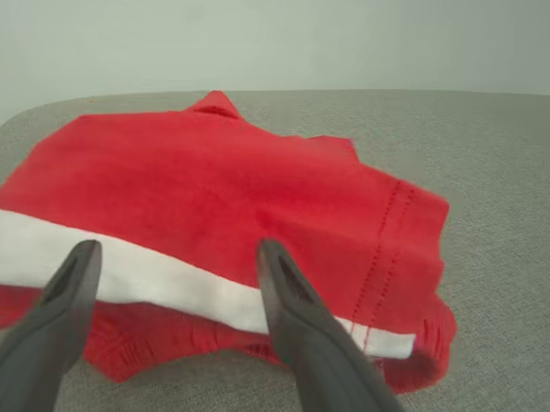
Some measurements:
how much deeper in the frame is the spot at pixel column 447, row 13 than the spot at pixel column 165, row 376
a) 32.4 inches
b) 63.6 inches
c) 8.4 inches
d) 16.5 inches
Answer: d)
how much deeper in the frame is the spot at pixel column 542, row 196 than the spot at pixel column 492, row 299
a) 4.0 inches
b) 2.3 inches
Answer: a)
how much deeper in the frame is the spot at pixel column 434, row 67 than the spot at pixel column 276, row 73
a) 2.7 inches
b) 3.9 inches
Answer: b)
camera to the spot at pixel column 539, row 37 distance pls
a) 17.8 inches
b) 11.9 inches
c) 26.6 inches
Answer: c)
How far is the spot at pixel column 539, row 37 located from the spot at pixel column 492, row 299?
a) 102.8 inches
b) 49.5 inches
c) 23.9 inches
Answer: c)
